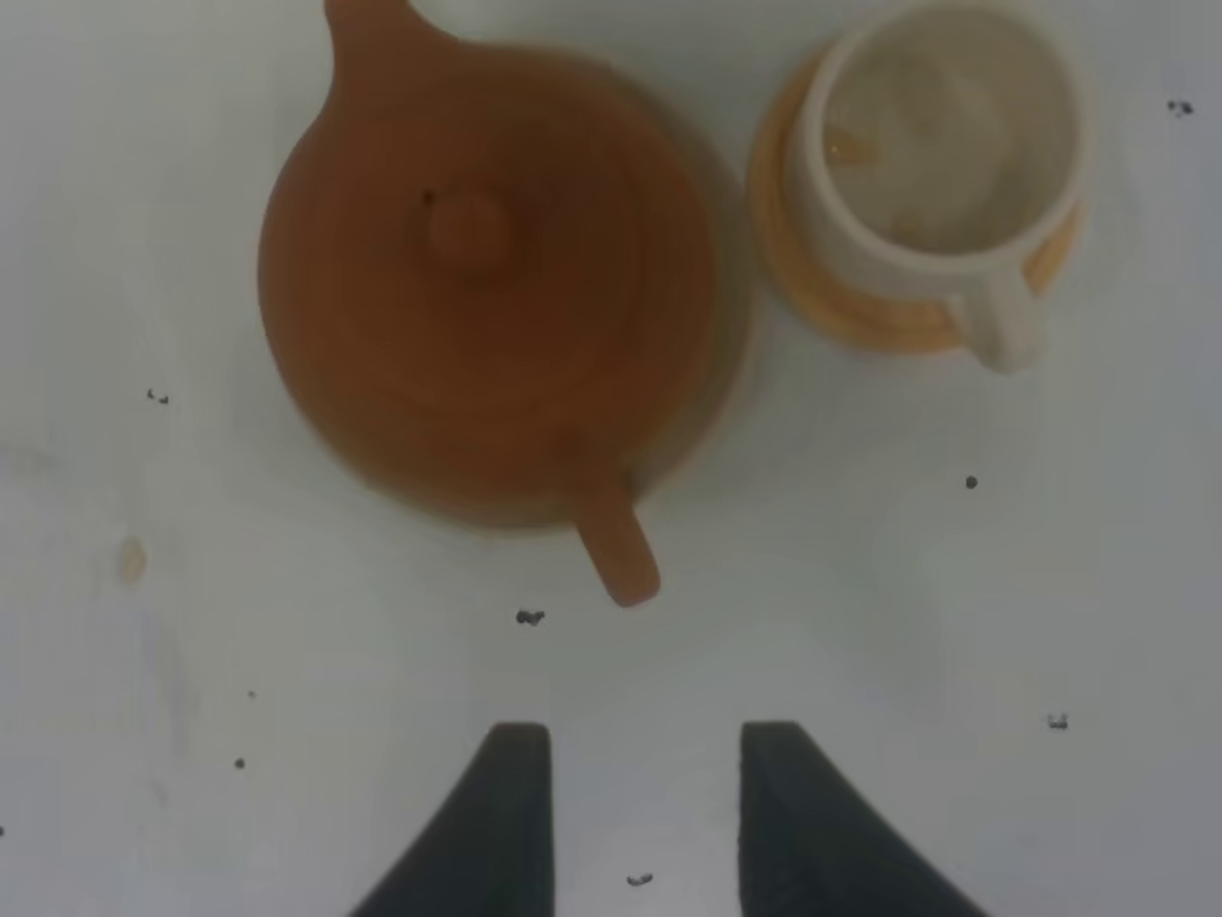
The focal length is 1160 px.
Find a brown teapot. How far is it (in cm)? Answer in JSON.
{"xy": [487, 287], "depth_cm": 19.6}
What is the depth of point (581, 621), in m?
0.264
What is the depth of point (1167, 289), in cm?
25.6
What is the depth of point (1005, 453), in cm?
25.8
